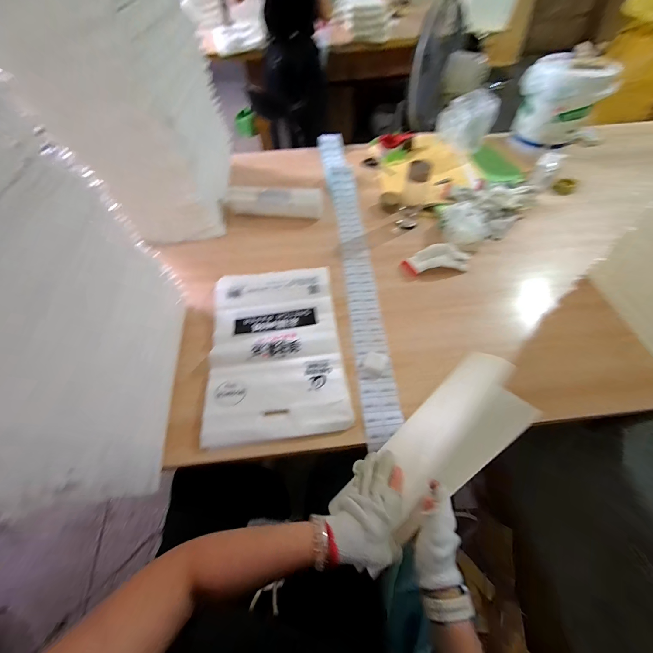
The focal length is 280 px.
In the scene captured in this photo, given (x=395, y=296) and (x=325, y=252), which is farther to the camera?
(x=325, y=252)

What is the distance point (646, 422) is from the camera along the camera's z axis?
3.766 ft

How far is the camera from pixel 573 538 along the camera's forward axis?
122.9 cm

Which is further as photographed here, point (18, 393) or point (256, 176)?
point (256, 176)

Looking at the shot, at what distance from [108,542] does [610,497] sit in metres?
2.063

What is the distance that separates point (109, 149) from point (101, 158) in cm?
2.8

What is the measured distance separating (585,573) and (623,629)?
17.5 centimetres

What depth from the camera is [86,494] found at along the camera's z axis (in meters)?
0.398

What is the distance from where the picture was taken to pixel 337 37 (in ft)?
5.967

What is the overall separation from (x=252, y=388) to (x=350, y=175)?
0.821 meters

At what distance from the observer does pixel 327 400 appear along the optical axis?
592 millimetres

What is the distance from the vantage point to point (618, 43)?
1566mm

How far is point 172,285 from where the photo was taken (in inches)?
25.63

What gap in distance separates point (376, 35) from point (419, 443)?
8.007 ft

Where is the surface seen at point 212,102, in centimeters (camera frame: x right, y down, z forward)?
(-37.4, -73.6, 92.7)

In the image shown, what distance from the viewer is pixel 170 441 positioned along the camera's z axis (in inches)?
22.07

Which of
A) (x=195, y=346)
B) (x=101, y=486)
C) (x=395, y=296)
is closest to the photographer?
(x=101, y=486)

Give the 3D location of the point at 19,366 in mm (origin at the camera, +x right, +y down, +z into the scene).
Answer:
(-340, 44, 313)

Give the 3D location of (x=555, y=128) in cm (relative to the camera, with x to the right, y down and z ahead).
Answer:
(83.5, -72.0, 102.8)

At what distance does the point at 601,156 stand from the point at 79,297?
163.3cm

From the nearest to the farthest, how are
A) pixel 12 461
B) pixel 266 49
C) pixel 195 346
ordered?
pixel 12 461 < pixel 195 346 < pixel 266 49

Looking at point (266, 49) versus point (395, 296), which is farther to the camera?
point (266, 49)

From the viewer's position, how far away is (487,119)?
3.215 ft
